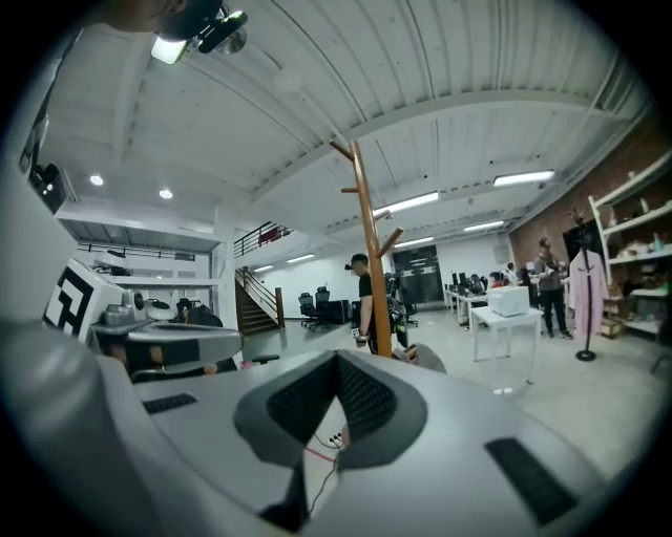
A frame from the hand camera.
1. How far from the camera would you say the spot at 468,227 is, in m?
~3.631 meters
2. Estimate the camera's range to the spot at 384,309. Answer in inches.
~14.1 inches
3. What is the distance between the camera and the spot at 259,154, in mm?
~1504 millimeters
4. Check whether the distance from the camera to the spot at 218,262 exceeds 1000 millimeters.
yes
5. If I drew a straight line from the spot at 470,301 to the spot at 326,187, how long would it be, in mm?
~3259 millimeters
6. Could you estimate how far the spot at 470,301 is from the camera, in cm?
~240.7 centimeters
